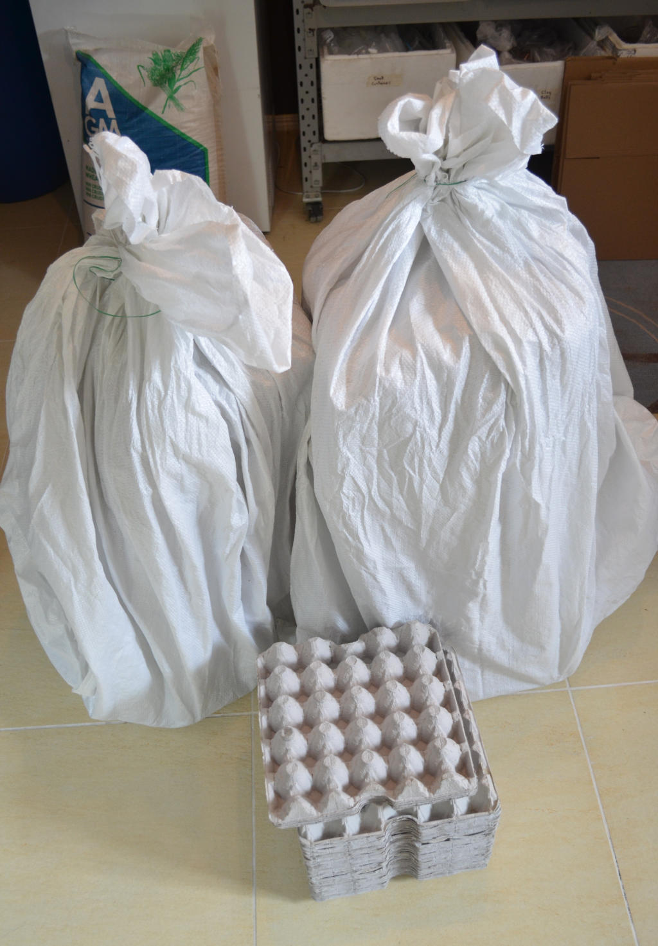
The real-world length of the paper egg tray at (406,832) comes to approximately 0.32 m.
The stack of egg tray at (374,760) measures 0.34 m across.
From the camera's viewpoint, the closer of the paper egg tray at (406,832) and the white plastic storage bin at (528,70) is the paper egg tray.
